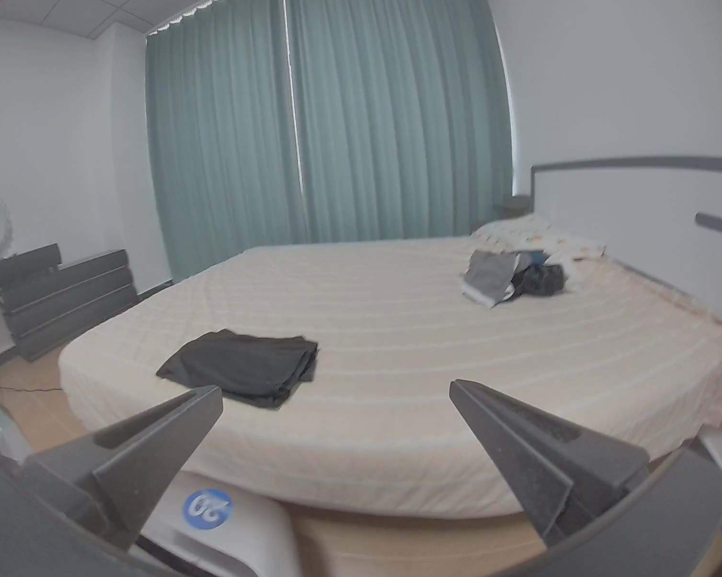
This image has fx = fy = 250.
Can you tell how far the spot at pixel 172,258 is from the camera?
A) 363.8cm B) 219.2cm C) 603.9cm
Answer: B)
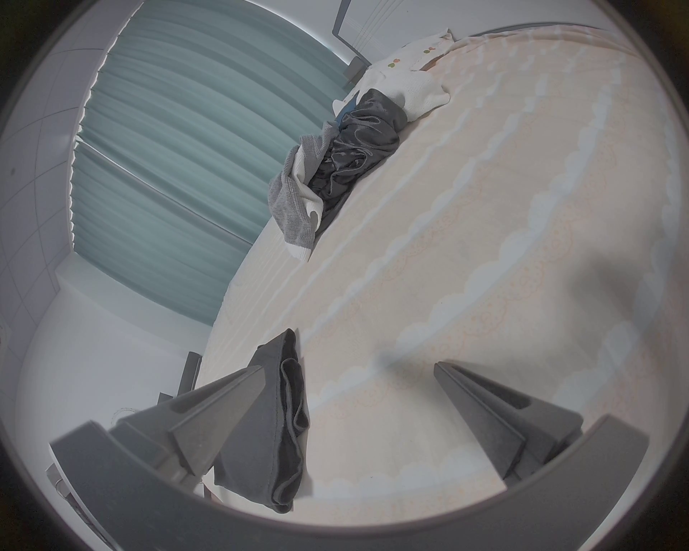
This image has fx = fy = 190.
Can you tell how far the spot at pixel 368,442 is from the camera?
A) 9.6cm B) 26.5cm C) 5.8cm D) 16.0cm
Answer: A)
